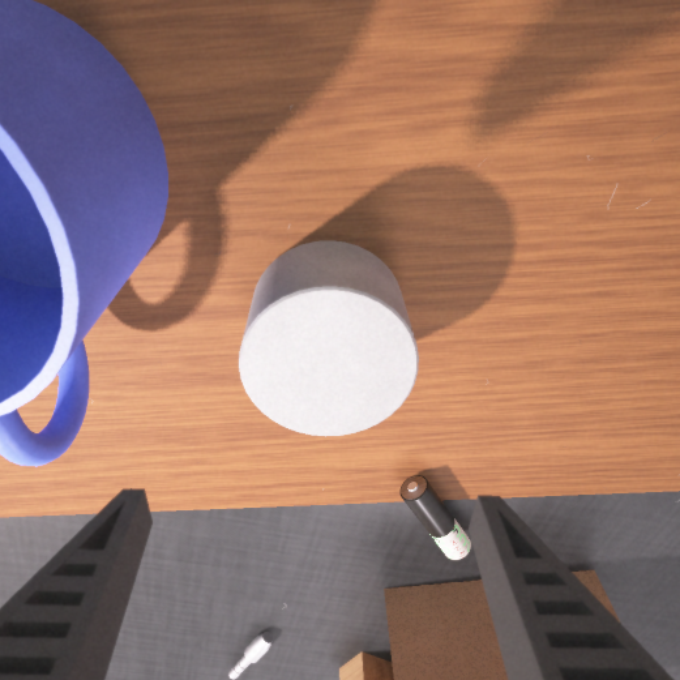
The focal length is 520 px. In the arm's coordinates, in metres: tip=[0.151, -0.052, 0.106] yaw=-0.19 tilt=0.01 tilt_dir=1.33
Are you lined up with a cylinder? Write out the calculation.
Cylinder: at (328, 341)
Where the gripper would land: (313, 368)
Offset right in the picture ≈ 0.004 m
Offset up in the picture ≈ 0.010 m
Picture right, in the arm's axes = (cos(yaw), sin(yaw)) = (cos(-0.19), sin(-0.19)) = (0.982, -0.189)
Picture up, in the arm's axes = (-sin(yaw), cos(yaw)) = (0.189, 0.982)
Move = offset right * picture right + offset up * picture up = 0.004 * (0.982, -0.189) + 0.010 * (0.189, 0.982) = (0.006, 0.009) m
Goal = tip + move = (0.151, -0.052) + (0.006, 0.009) = (0.157, -0.043) m
Length of the move = sqrt(0.006^2 + 0.009^2) = 0.011 m
Lined up (within 0.02 m)? 0.011 < 0.02, so yes
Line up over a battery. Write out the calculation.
Battery: at (435, 517)
Where the gripper would land: (313, 368)
Offset right in the picture ≈ 0.058 m
Offset up in the picture ≈ -0.098 m
Picture right, in the arm's axes = (cos(yaw), sin(yaw)) = (cos(-0.19), sin(-0.19)) = (0.982, -0.189)
Picture up, in the arm's axes = (-sin(yaw), cos(yaw)) = (0.189, 0.982)
Move = offset right * picture right + offset up * picture up = 0.058 * (0.982, -0.189) + (-0.098) * (0.189, 0.982) = (0.038, -0.107) m
Goal = tip + move = (0.151, -0.052) + (0.038, -0.107) = (0.189, -0.159) m
Length of the move = sqrt(0.038^2 + (-0.107)^2) = 0.114 m
Lined up already (within 0.02 m)? 0.114 >= 0.02, so no
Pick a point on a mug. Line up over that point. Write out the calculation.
Mug: at (0, 232)
Where the gripper would land: (313, 368)
Offset right in the picture ≈ -0.107 m
Offset up in the picture ≈ 0.029 m
Picture right, in the arm's axes = (cos(yaw), sin(yaw)) = (cos(-0.19), sin(-0.19)) = (0.982, -0.189)
Picture up, in the arm's axes = (-sin(yaw), cos(yaw)) = (0.189, 0.982)
Move = offset right * picture right + offset up * picture up = -0.107 * (0.982, -0.189) + 0.029 * (0.189, 0.982) = (-0.100, 0.049) m
Goal = tip + move = (0.151, -0.052) + (-0.100, 0.049) = (0.051, -0.003) m
Length of the move = sqrt((-0.100)^2 + 0.049^2) = 0.111 m
Lined up already (within 0.02 m)? 0.111 >= 0.02, so no
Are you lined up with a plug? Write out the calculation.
Plug: at (252, 653)
Where the gripper would land: (313, 368)
Offset right in the picture ≈ -0.034 m
Offset up in the picture ≈ -0.235 m
Picture right, in the arm's axes = (cos(yaw), sin(yaw)) = (cos(-0.19), sin(-0.19)) = (0.982, -0.189)
Picture up, in the arm's axes = (-sin(yaw), cos(yaw)) = (0.189, 0.982)
Move = offset right * picture right + offset up * picture up = -0.034 * (0.982, -0.189) + (-0.235) * (0.189, 0.982) = (-0.078, -0.224) m
Goal = tip + move = (0.151, -0.052) + (-0.078, -0.224) = (0.073, -0.276) m
Length of the move = sqrt((-0.078)^2 + (-0.224)^2) = 0.237 m
Lined up (within 0.02 m)? 0.237 >= 0.02, so no
